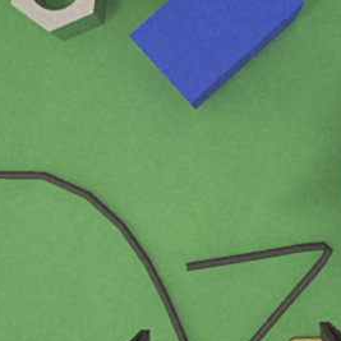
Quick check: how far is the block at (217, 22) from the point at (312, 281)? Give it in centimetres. 13.3 cm
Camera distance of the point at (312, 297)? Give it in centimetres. 23.5 cm
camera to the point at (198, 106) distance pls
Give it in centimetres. 23.6 cm
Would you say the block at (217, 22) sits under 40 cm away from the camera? yep
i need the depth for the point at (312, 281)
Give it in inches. 9.2 in
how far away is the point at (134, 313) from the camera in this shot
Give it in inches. 9.7 in
